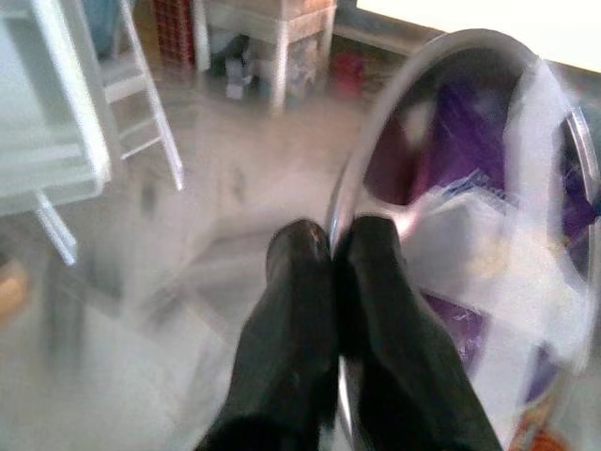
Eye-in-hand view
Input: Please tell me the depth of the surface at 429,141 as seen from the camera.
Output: About 0.132 m from the camera.
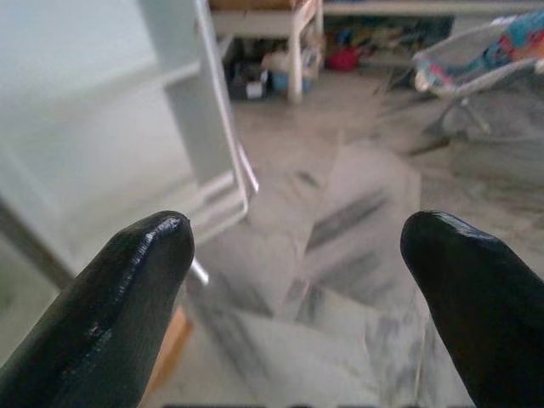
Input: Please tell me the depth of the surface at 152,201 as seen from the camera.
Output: About 0.699 m from the camera.
